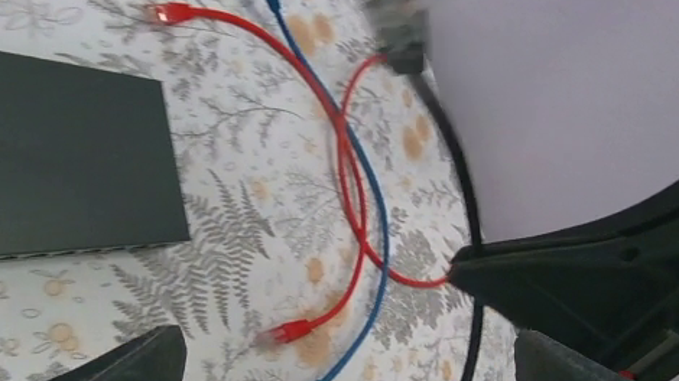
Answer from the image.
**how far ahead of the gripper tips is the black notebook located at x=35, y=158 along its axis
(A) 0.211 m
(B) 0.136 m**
(B)

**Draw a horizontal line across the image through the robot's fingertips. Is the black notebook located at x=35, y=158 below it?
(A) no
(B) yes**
(A)

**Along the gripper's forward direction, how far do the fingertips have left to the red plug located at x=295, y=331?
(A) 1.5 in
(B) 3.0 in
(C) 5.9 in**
(C)

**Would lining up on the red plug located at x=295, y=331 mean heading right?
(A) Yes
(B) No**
(B)

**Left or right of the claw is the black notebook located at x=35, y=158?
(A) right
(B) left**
(B)

